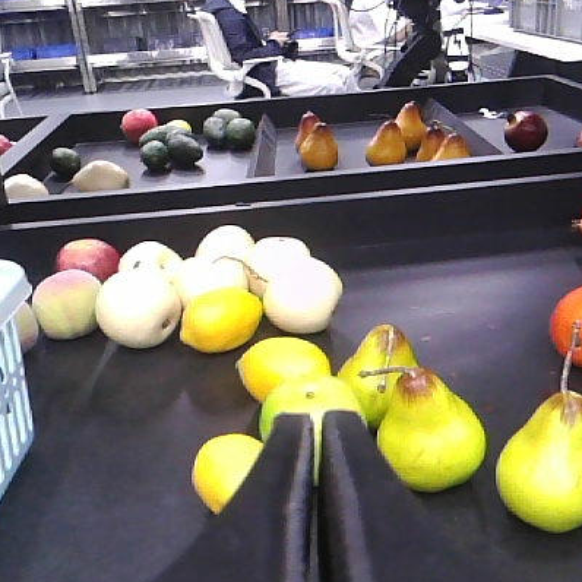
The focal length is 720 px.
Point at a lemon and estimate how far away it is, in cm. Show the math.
Position in the image: (221, 318)
Opposite edges: (182, 319), (261, 319)
Size in pixels = 261 - 182 = 79 px
Real size ≈ 8.0 cm
Distance from the camera = focal length · real size / size in pixels = 720 · 8.0 / 79 = 72.9 cm
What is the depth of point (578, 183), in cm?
99.5
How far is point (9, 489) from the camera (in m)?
0.562
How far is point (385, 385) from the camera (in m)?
0.558
